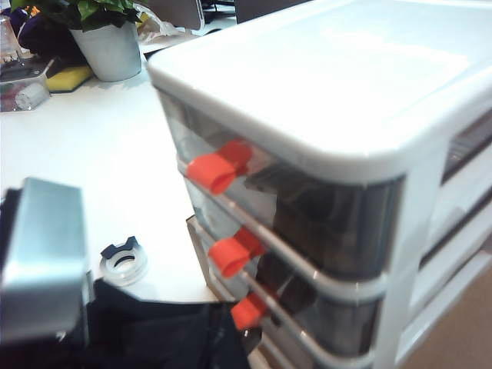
[request] The tape located at x=124, y=260: still ahead of the fingertips after they advance 47 cm in the direction they face? (yes/no)
[reply] no
[request] teleop check: sideways distance from claw to the tape located at x=124, y=260? Round it.
[reply] left by 14 cm
